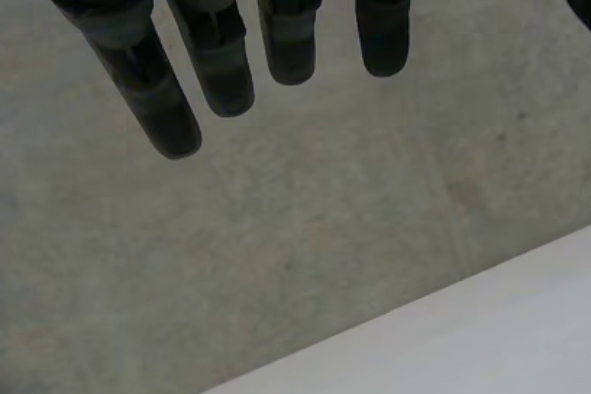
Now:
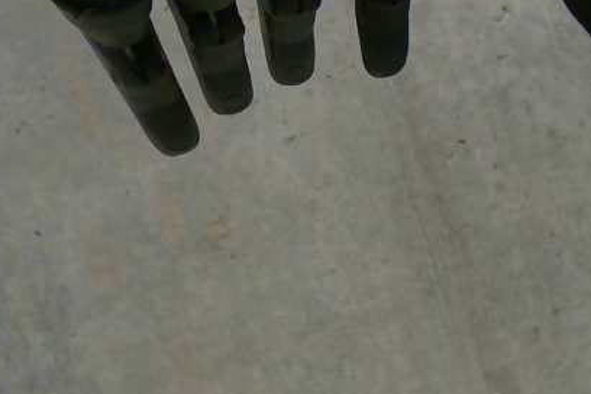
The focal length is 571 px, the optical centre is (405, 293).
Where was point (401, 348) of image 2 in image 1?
[356, 156]
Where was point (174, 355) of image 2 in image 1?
[103, 164]
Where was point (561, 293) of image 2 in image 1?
[527, 95]
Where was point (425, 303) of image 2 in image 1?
[379, 105]
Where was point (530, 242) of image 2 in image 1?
[493, 37]
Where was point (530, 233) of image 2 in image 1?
[492, 27]
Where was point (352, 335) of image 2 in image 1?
[300, 141]
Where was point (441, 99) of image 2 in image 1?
out of view
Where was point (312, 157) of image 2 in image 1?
out of view
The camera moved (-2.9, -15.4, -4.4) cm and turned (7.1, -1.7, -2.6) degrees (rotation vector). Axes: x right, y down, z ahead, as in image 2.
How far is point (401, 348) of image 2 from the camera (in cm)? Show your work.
In image 1: (356, 156)
Lens distortion: small
With the camera's turn undone = (356, 156) rotated by (-7.1, 1.7, 2.6) degrees = (378, 228)
Parallax in y = 228 − 348 = -120 px
Pixels from centre = 228 − 293 = -65 px
Depth = (focal length × move down − pixels from centre × move ahead) ÷ parallax = (571 × (-15.4) − (-65) × (-4.4)) ÷ (-120) = (-8793.4 − 286) ÷ (-120) = -9079.4 ÷ (-120) = 75.7 cm
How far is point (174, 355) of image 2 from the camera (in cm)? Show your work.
In image 1: (103, 164)
Lens distortion: small
With the camera's turn undone = (103, 164) rotated by (-7.1, 1.7, 2.6) degrees = (135, 225)
Parallax in y = 225 − 355 = -130 px
Pixels from centre = 225 − 293 = -68 px
Depth = (focal length × move down − pixels from centre × move ahead) ÷ parallax = (571 × (-15.4) − (-68) × (-4.4)) ÷ (-130) = (-8793.4 − 299.2) ÷ (-130) = -9092.6 ÷ (-130) = 69.9 cm
